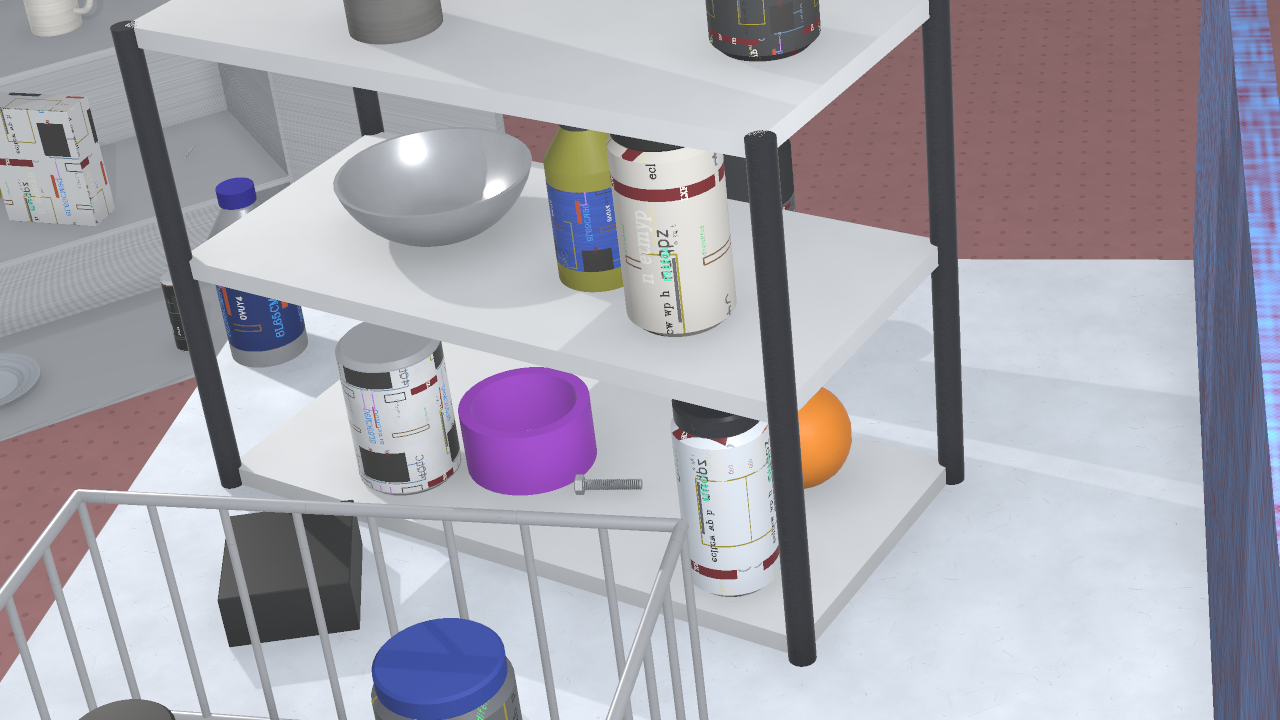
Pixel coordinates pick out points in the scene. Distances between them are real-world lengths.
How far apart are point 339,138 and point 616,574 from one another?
2.053m

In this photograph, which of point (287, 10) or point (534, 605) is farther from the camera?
point (287, 10)

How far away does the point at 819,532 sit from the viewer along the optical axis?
1464 millimetres

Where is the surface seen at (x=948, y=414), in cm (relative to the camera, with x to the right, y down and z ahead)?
(21.0, 3.7, 149.0)

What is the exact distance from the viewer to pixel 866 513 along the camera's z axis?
58.16 inches

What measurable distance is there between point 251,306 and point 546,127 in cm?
256.9

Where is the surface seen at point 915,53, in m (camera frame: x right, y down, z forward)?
(0.551, -0.613, 4.380)

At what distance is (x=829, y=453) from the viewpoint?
4.834 feet

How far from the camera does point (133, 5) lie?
11.199 ft

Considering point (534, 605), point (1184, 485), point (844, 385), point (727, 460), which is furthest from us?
point (844, 385)

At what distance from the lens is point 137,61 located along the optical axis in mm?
1436

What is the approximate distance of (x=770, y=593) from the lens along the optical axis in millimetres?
1413

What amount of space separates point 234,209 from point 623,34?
484 mm

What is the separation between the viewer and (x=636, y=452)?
1569 mm

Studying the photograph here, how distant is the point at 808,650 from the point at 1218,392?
296mm

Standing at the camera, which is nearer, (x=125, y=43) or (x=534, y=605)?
(x=534, y=605)

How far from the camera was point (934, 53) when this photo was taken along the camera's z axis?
135.3 cm
